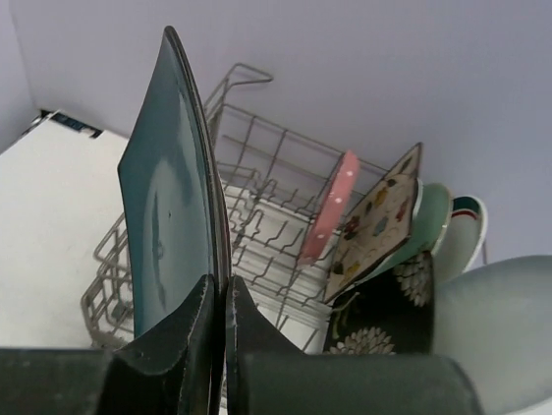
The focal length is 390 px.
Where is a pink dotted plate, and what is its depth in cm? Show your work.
Position in the image: (327, 212)
Edges: (307, 264), (355, 154)
Apparent span = sqrt((355 - 307)^2 + (264 - 154)^2) = 120 px
True span ≈ 17.7 cm
Depth = focal length * true span / apparent span = 390 * 17.7 / 120 = 57.5 cm
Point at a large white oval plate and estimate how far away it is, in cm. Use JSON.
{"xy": [497, 334], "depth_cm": 43.6}
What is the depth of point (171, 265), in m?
0.197
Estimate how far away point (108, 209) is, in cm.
69.3
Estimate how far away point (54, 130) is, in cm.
78.4
